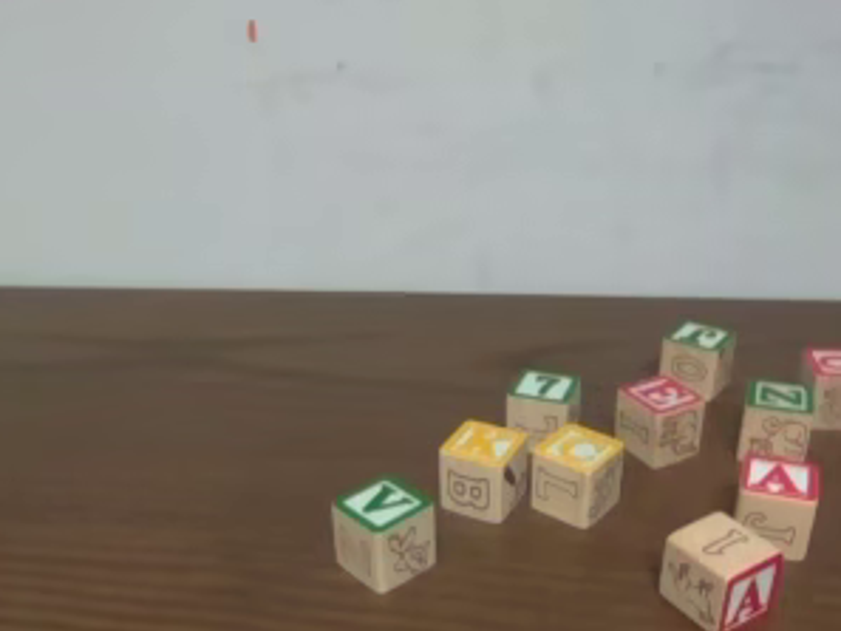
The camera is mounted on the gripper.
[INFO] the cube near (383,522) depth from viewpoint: 35 cm
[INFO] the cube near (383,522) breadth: 4 cm
